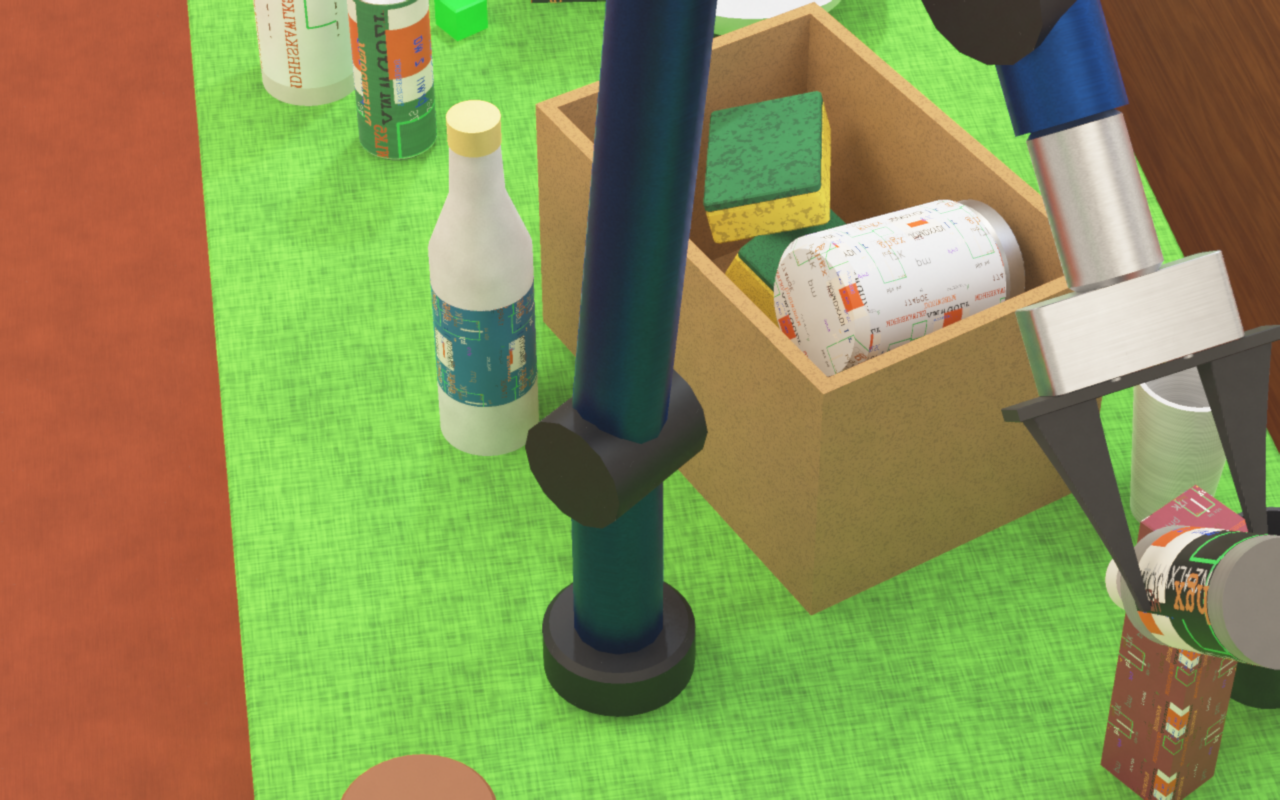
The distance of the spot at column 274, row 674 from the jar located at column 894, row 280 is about 41 cm.
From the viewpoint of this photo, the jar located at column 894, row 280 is 155 cm away.
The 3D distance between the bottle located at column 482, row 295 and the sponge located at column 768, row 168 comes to 19 cm.
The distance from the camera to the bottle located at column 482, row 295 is 161 cm.
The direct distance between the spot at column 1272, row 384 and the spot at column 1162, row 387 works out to 66 cm.
